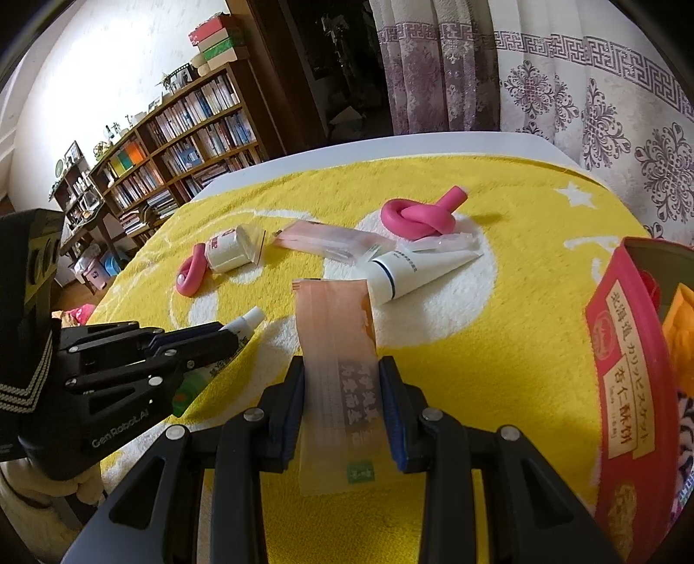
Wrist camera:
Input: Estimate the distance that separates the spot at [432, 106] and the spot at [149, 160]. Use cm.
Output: around 177.2 cm
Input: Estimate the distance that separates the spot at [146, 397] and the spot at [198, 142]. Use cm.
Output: around 171.7 cm
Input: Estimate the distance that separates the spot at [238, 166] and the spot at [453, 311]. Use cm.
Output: around 162.7 cm
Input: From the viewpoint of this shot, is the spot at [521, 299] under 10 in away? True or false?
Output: true
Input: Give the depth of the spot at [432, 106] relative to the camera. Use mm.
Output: around 505 mm
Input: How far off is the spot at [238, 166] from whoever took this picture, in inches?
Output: around 54.8 in
